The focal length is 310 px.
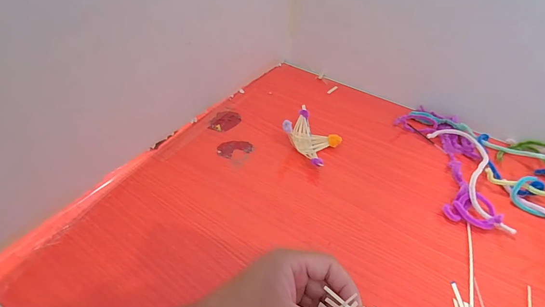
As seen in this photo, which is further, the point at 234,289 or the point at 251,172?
the point at 251,172

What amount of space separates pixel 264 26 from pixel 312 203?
1.197 ft

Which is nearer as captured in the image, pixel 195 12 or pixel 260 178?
pixel 260 178

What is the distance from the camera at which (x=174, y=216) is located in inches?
15.24

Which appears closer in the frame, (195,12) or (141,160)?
(141,160)

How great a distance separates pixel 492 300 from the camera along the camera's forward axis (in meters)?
0.34

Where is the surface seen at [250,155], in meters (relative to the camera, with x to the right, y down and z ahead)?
(-0.034, 0.003, 0.472)

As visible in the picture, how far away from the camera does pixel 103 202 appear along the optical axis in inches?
15.59

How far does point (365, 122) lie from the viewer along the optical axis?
0.56 m

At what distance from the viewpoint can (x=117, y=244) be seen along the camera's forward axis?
13.93 inches

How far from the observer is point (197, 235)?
371 mm

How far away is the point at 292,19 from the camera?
2.026 ft

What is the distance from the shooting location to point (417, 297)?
1.089 ft

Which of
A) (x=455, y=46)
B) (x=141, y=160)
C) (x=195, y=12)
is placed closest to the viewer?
(x=141, y=160)

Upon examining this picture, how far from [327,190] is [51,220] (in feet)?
1.14

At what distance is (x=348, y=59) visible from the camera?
0.65 metres

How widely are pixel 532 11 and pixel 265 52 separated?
43.5cm

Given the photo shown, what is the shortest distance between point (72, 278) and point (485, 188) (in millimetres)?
552

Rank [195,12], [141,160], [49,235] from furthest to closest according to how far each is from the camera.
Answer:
[195,12]
[141,160]
[49,235]

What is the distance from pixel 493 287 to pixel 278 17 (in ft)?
1.77

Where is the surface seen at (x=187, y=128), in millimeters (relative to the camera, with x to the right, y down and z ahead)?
(-138, -41, 504)

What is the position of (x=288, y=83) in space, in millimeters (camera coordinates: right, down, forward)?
(31, -138, 619)

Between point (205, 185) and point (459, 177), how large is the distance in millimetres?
370
